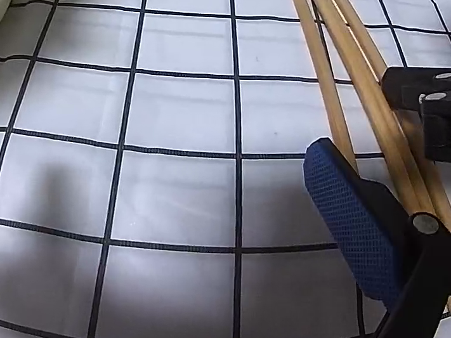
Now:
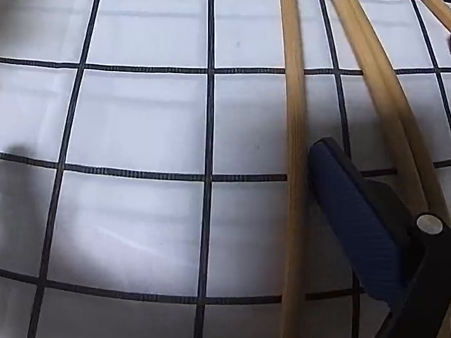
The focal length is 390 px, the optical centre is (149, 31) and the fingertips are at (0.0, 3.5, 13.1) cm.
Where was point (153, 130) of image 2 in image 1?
[196, 120]
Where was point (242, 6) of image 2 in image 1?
[259, 30]
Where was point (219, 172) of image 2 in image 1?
[247, 152]
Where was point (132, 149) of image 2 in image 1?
[180, 134]
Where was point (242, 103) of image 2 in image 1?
[262, 102]
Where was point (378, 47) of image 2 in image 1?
[366, 66]
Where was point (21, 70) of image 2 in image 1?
[81, 72]
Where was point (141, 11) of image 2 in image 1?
[178, 30]
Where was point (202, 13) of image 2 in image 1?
[227, 34]
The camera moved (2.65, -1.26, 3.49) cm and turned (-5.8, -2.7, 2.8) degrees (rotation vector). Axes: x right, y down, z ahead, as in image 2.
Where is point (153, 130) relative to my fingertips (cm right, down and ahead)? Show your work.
Match in image 1: (196, 120)
Lens distortion: small
Without the rotation = (196, 120) rotated by (5.8, 2.7, -2.8) degrees = (217, 77)
Disparity in x = 217 - 153 = 64 px
Pixels from centre = 217 - 149 = 68 px
Depth = (focal length * move right - pixels from centre * move ahead) / disparity = (390 * 2.65 - 68 * 3.49) / 64 = (1033.5 - 237.32) / 64 = 796.18 / 64 = 12.4 cm
Right of the camera = (x - centre x) * depth / focal length = (153 - 149) * 12.4 / 390 = 0.1 cm
Down from the camera = (y - centre y) * depth / focal length = (130 - 31) * 12.4 / 390 = 3.1 cm
Offset = (right, down, depth) - fingertips = (0.1, 3.1, 12.4) - (0.0, 3.5, 13.1) = (0.1, -0.4, -0.7) cm
Would the fingertips close on that exact spot? yes
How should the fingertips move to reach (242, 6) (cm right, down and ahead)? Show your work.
Match in image 1: (259, 30)
Lens distortion: small
Without the rotation = (259, 30) rotated by (5.8, 2.7, -2.8) degrees = (279, -16)
Disparity in x = 279 - 242 = 37 px
Pixels from centre = 279 - 149 = 130 px
Depth = (focal length * move right - pixels from centre * move ahead) / disparity = (390 * 2.65 - 130 * 3.49) / 37 = (1033.5 - 453.7) / 37 = 579.8 / 37 = 15.7 cm
Right of the camera = (x - centre x) * depth / focal length = (242 - 149) * 15.7 / 390 = 3.7 cm
Down from the camera = (y - centre y) * depth / focal length = (6 - 31) * 15.7 / 390 = -1.0 cm
Offset = (right, down, depth) - fingertips = (3.7, -1.0, 15.7) - (0.0, 3.5, 13.1) = (3.7, -4.5, 2.6) cm
Would the fingertips close on that exact spot? no
